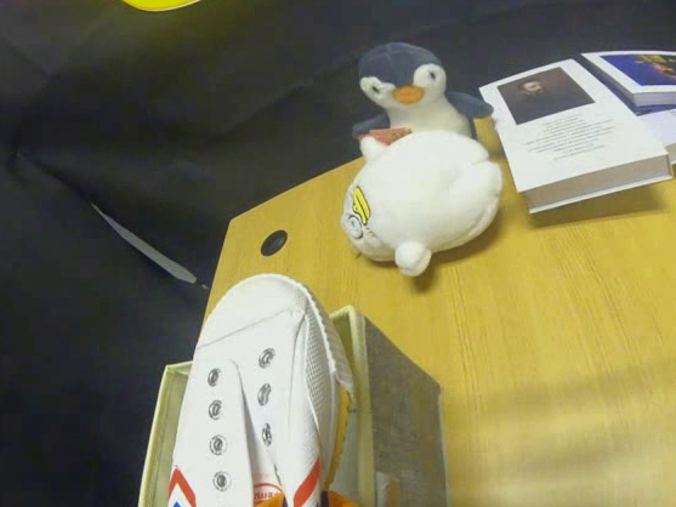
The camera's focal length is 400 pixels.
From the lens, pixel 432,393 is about 0.315 metres away.
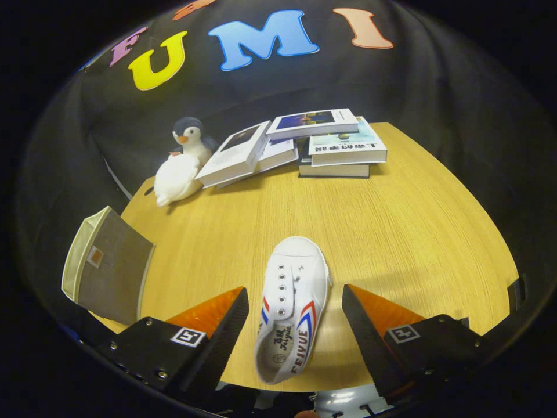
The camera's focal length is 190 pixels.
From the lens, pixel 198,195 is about 0.509 metres away.
